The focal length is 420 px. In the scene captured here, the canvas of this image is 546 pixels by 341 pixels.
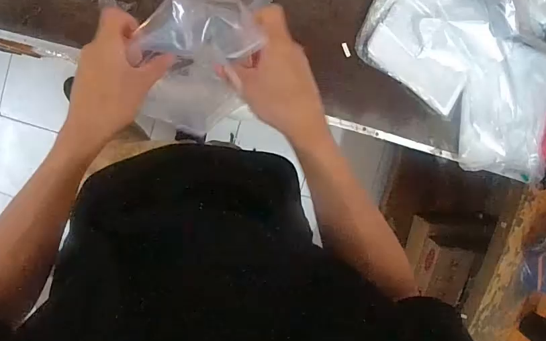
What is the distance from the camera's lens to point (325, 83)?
727 mm

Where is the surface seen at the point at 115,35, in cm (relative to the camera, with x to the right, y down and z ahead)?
(-15.2, -13.0, 36.8)

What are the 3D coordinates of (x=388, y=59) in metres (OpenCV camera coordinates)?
(0.221, -0.199, 0.738)

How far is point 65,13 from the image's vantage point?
59.3 centimetres

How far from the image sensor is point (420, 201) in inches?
43.09

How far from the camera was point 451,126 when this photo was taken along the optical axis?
0.794m

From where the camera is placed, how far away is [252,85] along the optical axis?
0.398 metres

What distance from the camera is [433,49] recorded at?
2.403 ft

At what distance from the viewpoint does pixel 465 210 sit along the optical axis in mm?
929

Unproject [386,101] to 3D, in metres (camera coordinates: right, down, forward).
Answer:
(0.217, -0.122, 0.756)

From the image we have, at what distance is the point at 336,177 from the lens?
0.395 metres

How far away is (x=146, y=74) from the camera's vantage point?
0.394 metres
